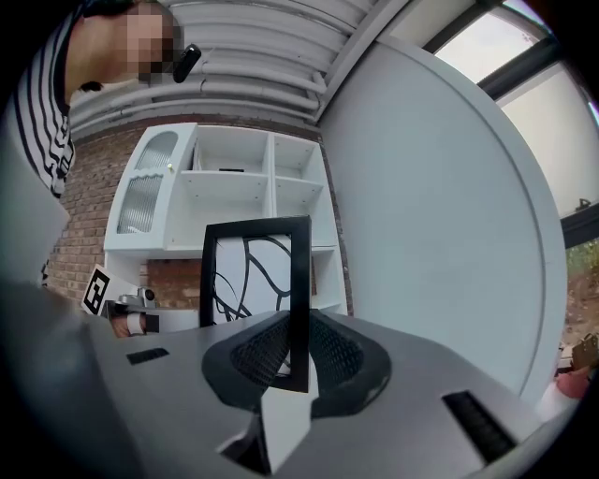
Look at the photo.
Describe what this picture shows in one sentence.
A wide-angle view from a gripper shows a black-framed abstract picture in front of a white cabinet against a brick wall, with a person in a striped top at the left.
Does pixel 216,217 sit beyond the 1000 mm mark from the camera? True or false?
False.
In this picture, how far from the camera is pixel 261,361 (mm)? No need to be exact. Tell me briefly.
The camera is separated from pixel 261,361 by 69 mm.
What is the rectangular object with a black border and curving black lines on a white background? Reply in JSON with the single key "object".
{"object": "picture frame"}
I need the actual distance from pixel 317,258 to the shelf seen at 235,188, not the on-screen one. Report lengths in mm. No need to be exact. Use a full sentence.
In the real scene, pixel 317,258 and the shelf seen at 235,188 are separated by 573 mm, point to point.
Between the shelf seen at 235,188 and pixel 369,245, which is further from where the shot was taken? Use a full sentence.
Between pixel 369,245 and the shelf seen at 235,188, the greater distance from the camera belongs to pixel 369,245.
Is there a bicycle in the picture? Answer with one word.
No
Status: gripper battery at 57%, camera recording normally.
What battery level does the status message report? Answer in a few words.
57%
